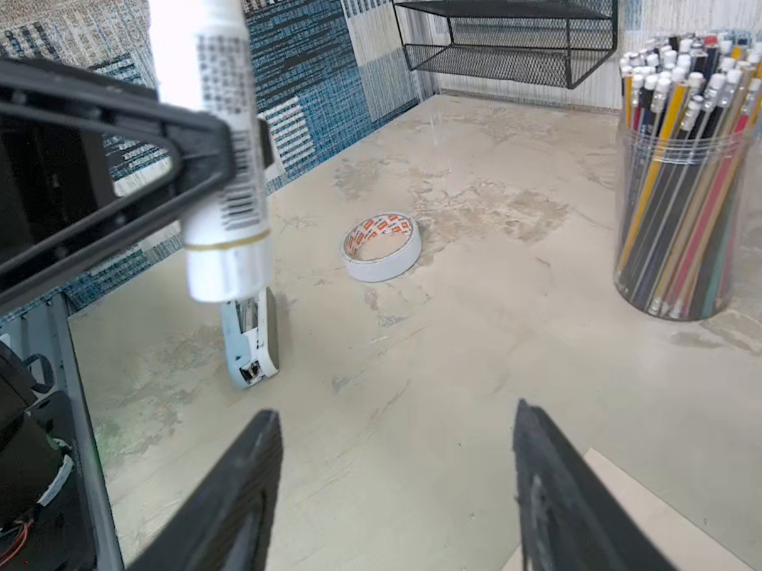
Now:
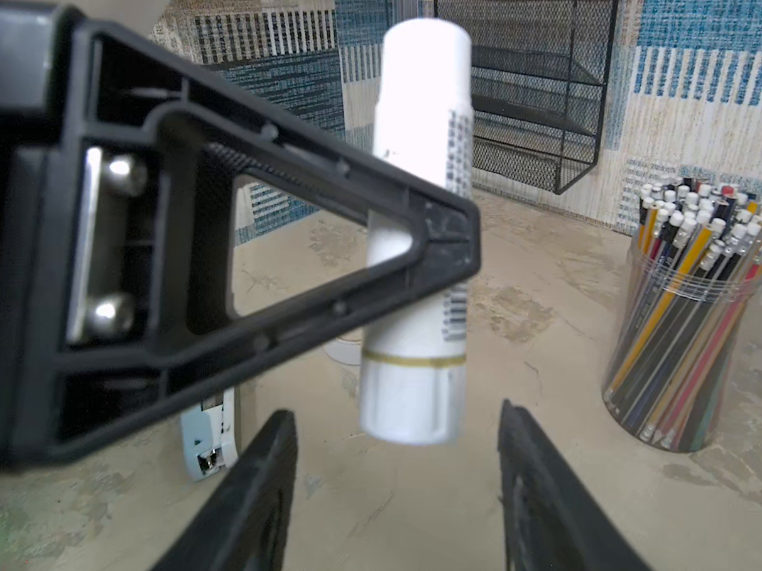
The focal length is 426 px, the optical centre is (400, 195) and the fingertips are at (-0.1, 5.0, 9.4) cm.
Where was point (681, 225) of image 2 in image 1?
[655, 87]
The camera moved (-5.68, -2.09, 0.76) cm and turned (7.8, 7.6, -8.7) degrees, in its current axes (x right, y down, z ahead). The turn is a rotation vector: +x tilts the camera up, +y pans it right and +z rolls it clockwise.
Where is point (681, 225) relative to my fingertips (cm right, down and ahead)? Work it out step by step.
Match in image 1: (655, 87)
Lens distortion: small
Corrected for the turn = (655, 87) rotated by (-7.8, -7.6, 8.7) degrees = (588, 184)
Parallax in x = 588 - 681 = -93 px
Pixels from centre = 588 - 400 = 188 px
Depth = (focal length × move right - pixels from centre × move ahead) / parallax = (426 × (-5.68) - 188 × 0.76) / (-93) = (-2419.68 - 142.88) / (-93) = -2562.56 / (-93) = 27.6 cm
Right of the camera = (x - centre x) × depth / focal length = (681 - 400) × 27.6 / 426 = 18.2 cm
Down from the camera = (y - centre y) × depth / focal length = (225 - 195) × 27.6 / 426 = 1.9 cm
From the fingertips = (right, down, depth) - fingertips = (18.2, 1.9, 27.6) - (-0.1, 5.0, 9.4) = (18.3, -3.1, 18.2) cm
If I closed now, would that point be between the fingertips? no
